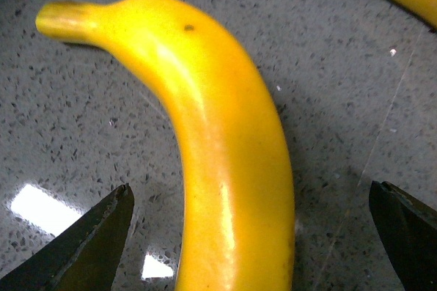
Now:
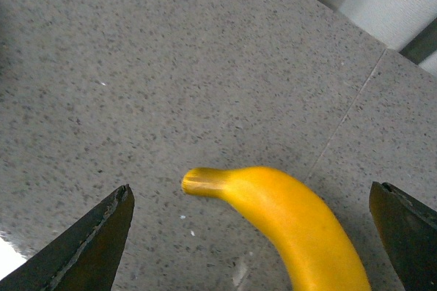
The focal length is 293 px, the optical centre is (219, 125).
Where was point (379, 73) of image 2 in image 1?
out of view
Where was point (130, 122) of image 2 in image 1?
out of view
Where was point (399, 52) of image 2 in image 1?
out of view
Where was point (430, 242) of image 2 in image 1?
on the gripper
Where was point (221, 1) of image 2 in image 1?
out of view
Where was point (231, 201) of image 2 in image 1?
out of view
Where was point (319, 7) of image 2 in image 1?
out of view
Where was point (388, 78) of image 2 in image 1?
out of view
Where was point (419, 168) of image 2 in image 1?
out of view
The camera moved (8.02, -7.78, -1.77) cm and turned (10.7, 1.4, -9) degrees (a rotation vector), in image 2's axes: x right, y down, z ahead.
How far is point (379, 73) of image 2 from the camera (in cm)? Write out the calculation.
Same point in image 1: out of view, so can't triangulate
Depth ≈ 25.4 cm
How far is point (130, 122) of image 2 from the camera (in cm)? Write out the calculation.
Same point in image 1: out of view, so can't triangulate
Depth ≈ 20.2 cm
